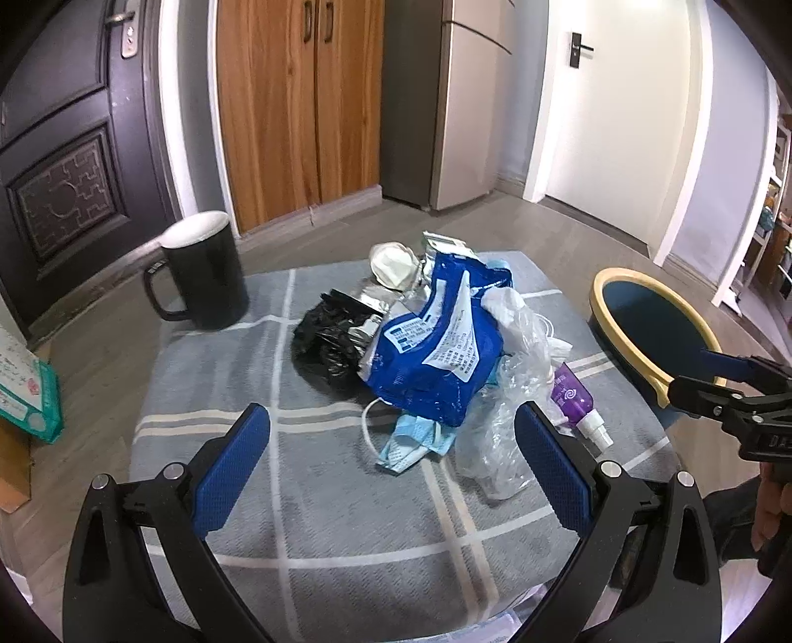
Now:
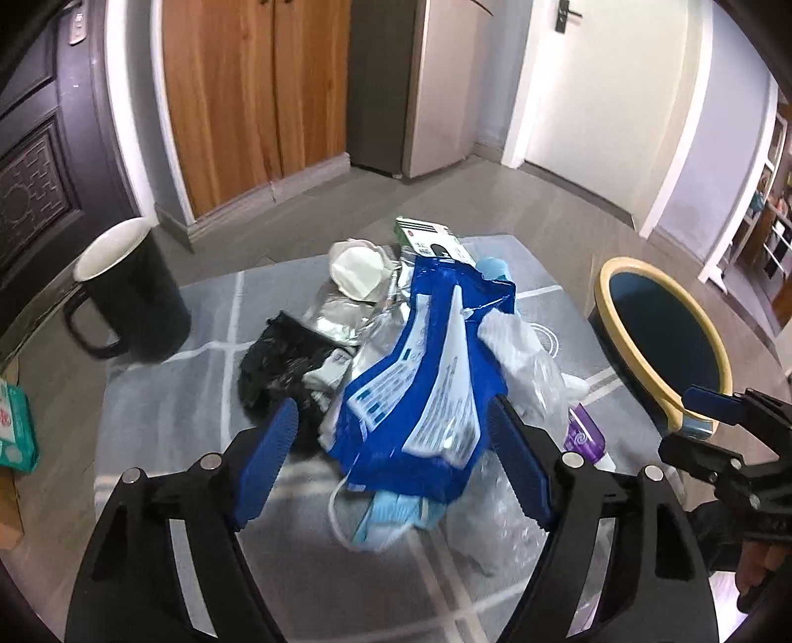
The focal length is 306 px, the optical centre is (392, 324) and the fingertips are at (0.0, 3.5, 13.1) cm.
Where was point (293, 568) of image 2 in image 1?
[323, 487]
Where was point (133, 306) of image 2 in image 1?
[205, 281]
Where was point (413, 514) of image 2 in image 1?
[428, 436]
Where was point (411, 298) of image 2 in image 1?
[432, 282]
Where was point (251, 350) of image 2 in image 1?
[308, 313]
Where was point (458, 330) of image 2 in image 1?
[464, 295]
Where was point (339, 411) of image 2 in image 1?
[376, 346]
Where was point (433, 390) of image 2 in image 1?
[446, 333]
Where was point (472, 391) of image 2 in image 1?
[474, 331]
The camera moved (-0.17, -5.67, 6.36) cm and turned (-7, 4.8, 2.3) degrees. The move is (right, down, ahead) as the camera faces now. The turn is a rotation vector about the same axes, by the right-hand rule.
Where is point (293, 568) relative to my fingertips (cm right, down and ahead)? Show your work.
Same point in image 1: (323, 487)
Lens distortion: too large to triangulate
Depth by eye ≈ 13.8 cm
Right of the camera ≈ -6.2 cm
Down from the camera ≈ 15.3 cm
From the fingertips = (right, down, depth) - fingertips = (-6.2, 15.3, 13.8) - (0.0, 3.5, 13.1) = (-6.2, 11.8, 0.7) cm
Would closing now pinch that exact spot? no
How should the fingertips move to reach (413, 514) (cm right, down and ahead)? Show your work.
Same point in image 1: (428, 436)
Lens distortion: too large to triangulate
Depth by eye ≈ 15.1 cm
Right of the camera ≈ 1.2 cm
Down from the camera ≈ 10.9 cm
From the fingertips = (right, down, depth) - fingertips = (1.2, 10.9, 15.1) - (0.0, 3.5, 13.1) = (1.2, 7.4, 2.0) cm
Would closing now pinch that exact spot? no
